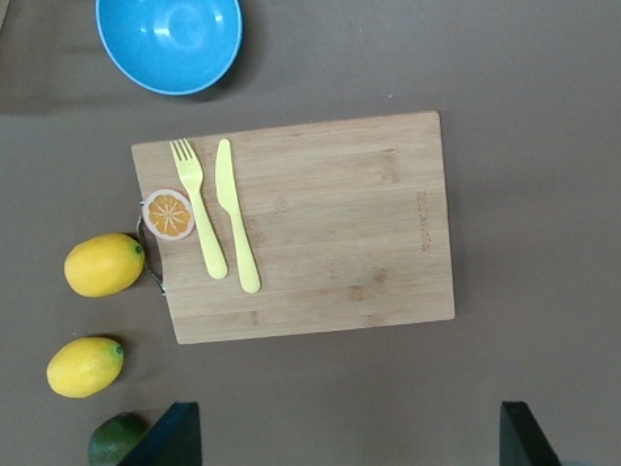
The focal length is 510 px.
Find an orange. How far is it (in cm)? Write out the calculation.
Location: (167, 209)
Edges: (168, 189), (168, 239)
Size in the image = 239 - 189 = 50 px
Actual size ~ 5.6 cm
Distance from the camera = focal length * actual size / size in the image = 510 * 5.6 / 50 = 57.1 cm
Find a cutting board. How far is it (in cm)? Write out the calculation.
Location: (343, 198)
Edges: (158, 243), (447, 214)
Size in the image = sqrt((447 - 158)**2 + (243 - 214)**2) = 290 px
Actual size ~ 32.2 cm
Distance from the camera = focal length * actual size / size in the image = 510 * 32.2 / 290 = 56.6 cm
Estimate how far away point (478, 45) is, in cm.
52.5
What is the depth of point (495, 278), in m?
0.590
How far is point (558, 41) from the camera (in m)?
0.523
